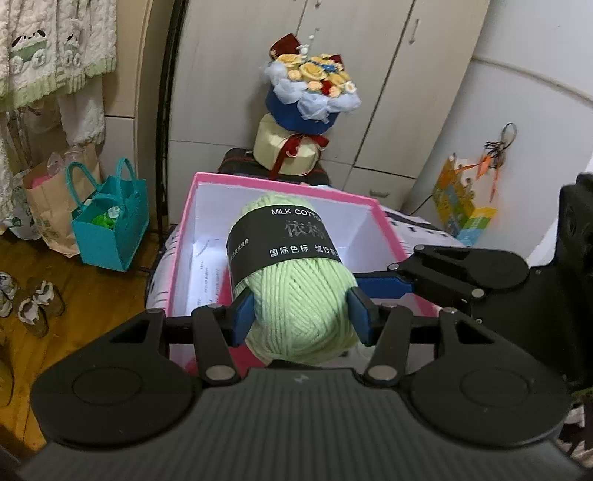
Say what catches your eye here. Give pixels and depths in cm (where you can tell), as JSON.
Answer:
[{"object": "flower bouquet", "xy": [311, 93], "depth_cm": 59.8}, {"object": "teal bag", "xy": [111, 229], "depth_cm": 66.7}, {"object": "pink box", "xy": [282, 181]}, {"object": "brown paper bag", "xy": [48, 207]}, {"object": "green yarn ball", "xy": [300, 307], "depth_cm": 13.3}]

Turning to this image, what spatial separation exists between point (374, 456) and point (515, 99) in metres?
1.083

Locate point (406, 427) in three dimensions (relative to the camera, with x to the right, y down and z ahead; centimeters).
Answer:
(2.1, 3.9, 4.0)

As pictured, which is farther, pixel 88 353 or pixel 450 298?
pixel 450 298

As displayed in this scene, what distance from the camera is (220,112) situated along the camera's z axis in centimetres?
83.8

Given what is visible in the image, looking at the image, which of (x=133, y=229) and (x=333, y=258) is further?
(x=133, y=229)

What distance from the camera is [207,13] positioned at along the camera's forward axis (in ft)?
1.995

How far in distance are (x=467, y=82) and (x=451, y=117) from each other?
7.32 inches

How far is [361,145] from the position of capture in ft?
3.376

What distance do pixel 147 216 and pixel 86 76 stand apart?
59.5cm

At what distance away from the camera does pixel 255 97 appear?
2.723 ft

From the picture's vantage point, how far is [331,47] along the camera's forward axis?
758 mm

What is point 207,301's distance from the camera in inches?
10.82

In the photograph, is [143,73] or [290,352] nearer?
[290,352]

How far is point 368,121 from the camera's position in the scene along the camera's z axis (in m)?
0.964

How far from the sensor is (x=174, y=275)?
6.71 inches

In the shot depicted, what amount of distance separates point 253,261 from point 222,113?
831 millimetres

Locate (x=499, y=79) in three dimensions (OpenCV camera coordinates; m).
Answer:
(0.757, -0.562, 0.728)
